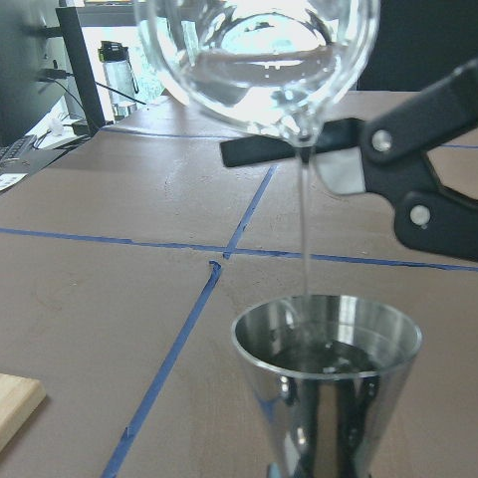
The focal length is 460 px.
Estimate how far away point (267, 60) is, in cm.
13.6
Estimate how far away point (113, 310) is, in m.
0.48
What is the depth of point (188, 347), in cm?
42.9
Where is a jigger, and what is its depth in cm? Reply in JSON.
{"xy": [315, 405], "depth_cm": 17.0}
